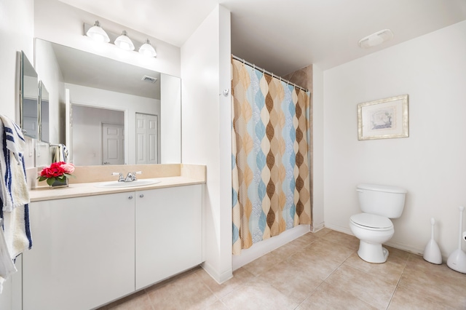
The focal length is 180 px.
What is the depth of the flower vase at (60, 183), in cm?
136.6
